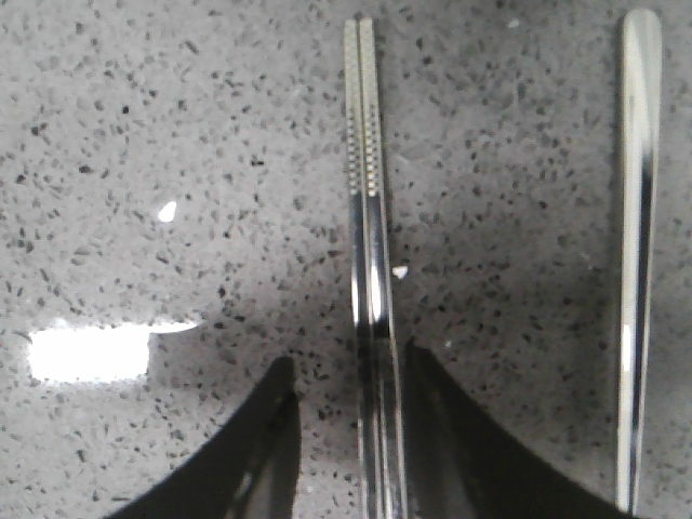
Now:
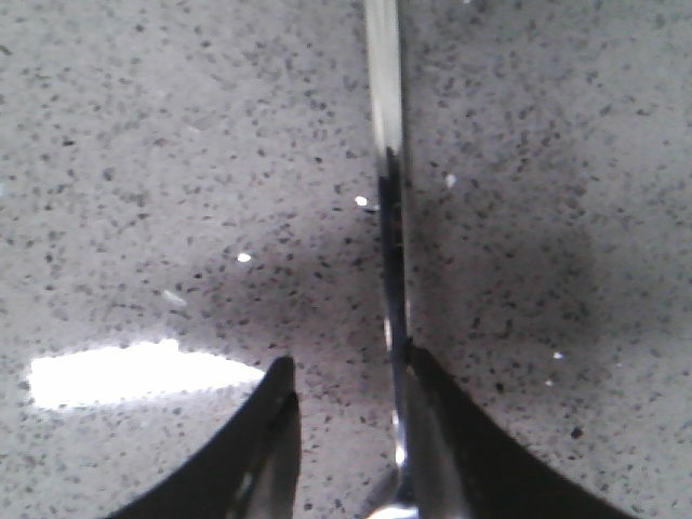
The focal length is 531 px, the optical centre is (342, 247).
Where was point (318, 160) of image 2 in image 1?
[546, 206]
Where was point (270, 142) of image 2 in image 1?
[493, 180]
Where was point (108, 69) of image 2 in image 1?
[316, 81]
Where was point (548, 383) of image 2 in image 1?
out of view
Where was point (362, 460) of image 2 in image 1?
out of view
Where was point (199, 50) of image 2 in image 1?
[424, 67]
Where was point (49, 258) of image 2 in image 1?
[223, 293]
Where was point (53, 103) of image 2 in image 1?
[248, 115]
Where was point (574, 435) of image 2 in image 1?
out of view
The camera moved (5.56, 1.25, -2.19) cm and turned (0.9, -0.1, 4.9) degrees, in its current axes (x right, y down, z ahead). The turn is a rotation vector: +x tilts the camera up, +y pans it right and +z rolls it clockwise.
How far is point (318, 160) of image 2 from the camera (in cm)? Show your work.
Match in image 1: (546, 206)
Lens distortion: small
Corrected for the turn = (546, 206) rotated by (-0.9, 0.1, -4.9) degrees = (543, 197)
Shift in x = 543 - 318 = 225 px
Pixels from centre = 543 - 342 = 201 px
Depth = (focal length * move right - pixels from centre * move ahead) / shift = (531 * 5.56 - 201 * (-2.19)) / 225 = (2952.36 - (-440.19)) / 225 = 3392.55 / 225 = 15.1 cm
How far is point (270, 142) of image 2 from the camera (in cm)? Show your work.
Match in image 1: (493, 180)
Lens distortion: small
Corrected for the turn = (493, 180) rotated by (-0.9, 0.1, -4.9) degrees = (488, 176)
Shift in x = 488 - 270 = 218 px
Pixels from centre = 488 - 342 = 146 px
Depth = (focal length * move right - pixels from centre * move ahead) / shift = (531 * 5.56 - 146 * (-2.19)) / 218 = (2952.36 - (-319.74)) / 218 = 3272.1 / 218 = 15.0 cm
